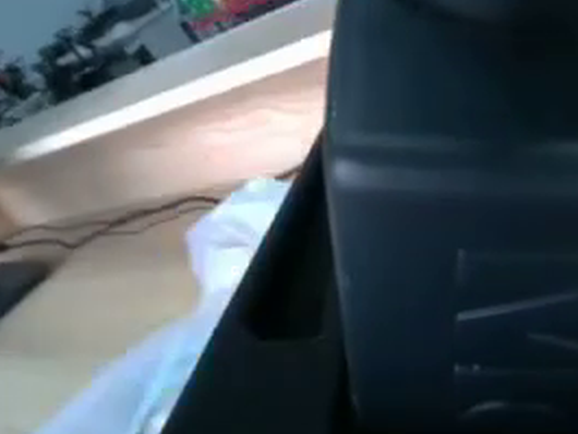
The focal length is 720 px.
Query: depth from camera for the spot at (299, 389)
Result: It's 7.6 cm away.
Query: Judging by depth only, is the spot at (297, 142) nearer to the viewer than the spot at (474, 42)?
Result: No
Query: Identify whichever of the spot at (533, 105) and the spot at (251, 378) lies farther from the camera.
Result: The more distant is the spot at (251, 378).
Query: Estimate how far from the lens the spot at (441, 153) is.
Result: Approximately 5.2 cm.
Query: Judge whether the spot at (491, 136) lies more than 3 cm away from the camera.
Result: Yes
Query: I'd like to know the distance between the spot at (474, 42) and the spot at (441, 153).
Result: 1.2 cm
